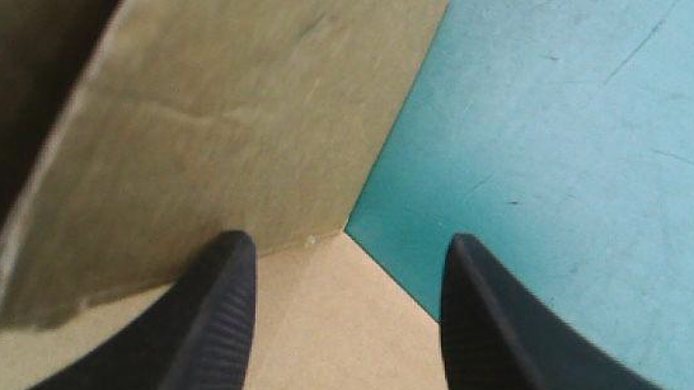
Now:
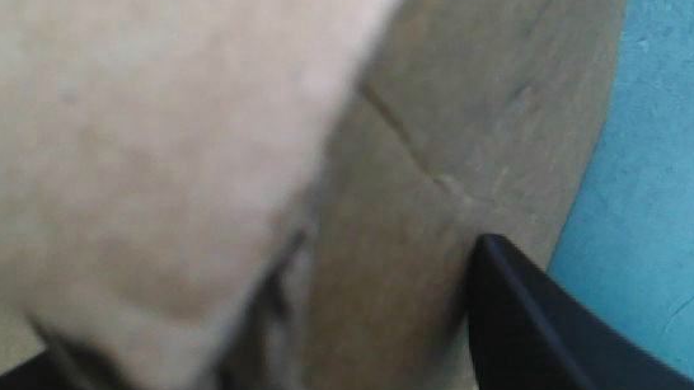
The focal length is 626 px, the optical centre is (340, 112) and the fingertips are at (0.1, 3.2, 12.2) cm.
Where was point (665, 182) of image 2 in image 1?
[483, 78]
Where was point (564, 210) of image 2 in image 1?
[403, 88]
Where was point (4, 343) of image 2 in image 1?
out of view
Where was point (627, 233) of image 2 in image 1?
[444, 118]
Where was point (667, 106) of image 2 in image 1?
[496, 10]
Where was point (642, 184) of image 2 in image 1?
[463, 79]
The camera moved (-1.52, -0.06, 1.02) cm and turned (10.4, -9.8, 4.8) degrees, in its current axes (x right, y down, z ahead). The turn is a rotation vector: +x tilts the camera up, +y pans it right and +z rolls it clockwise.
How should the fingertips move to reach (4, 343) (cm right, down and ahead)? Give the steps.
Same point in image 1: out of view, so can't triangulate
Depth ≈ 28.6 cm
Right of the camera ≈ -15.1 cm
Down from the camera ≈ 10.4 cm
Offset = (right, down, depth) − fingertips = (-15.1, 10.4, 28.6) − (0.1, 3.2, 12.2) = (-15.2, 7.2, 16.4) cm
Between the fingers? no
